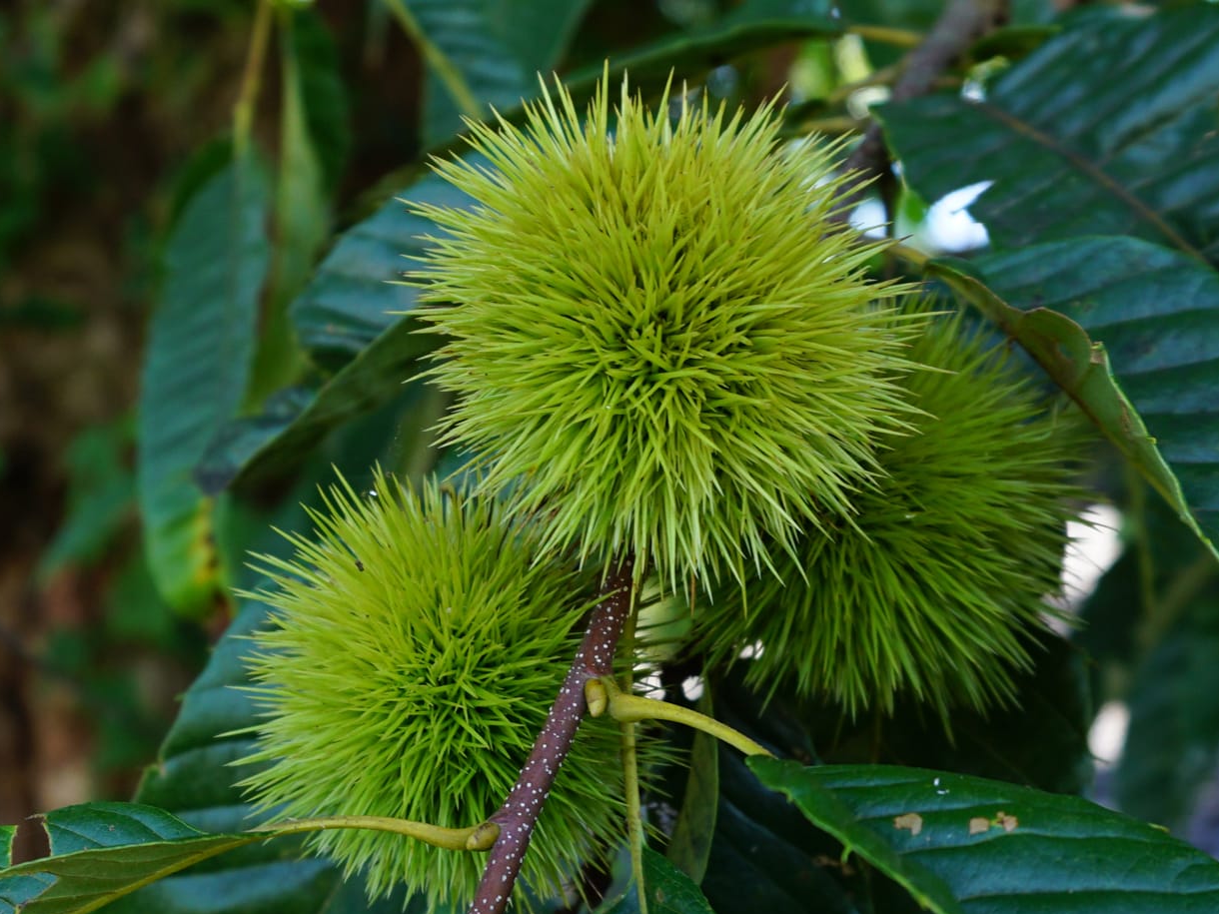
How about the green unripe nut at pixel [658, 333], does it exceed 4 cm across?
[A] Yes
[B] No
A
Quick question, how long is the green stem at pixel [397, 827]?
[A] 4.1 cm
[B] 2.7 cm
B
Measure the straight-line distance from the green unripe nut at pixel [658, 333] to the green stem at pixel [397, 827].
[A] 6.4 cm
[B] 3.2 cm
A
